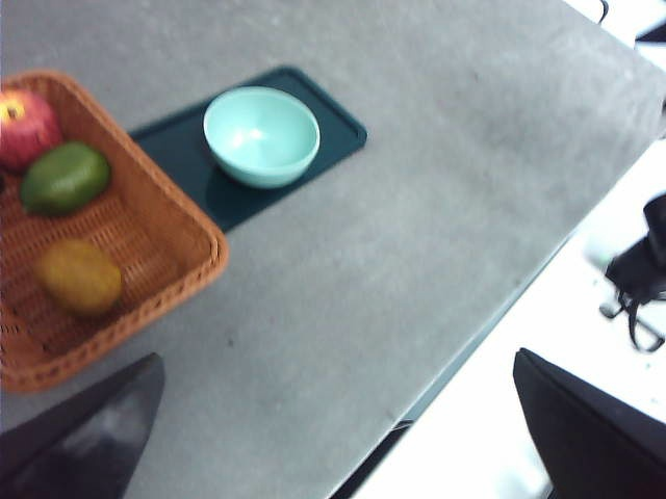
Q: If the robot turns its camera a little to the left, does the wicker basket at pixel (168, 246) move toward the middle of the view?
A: yes
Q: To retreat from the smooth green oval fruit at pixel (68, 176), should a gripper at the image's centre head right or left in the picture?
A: right
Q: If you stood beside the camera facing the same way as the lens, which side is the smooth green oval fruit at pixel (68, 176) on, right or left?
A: left
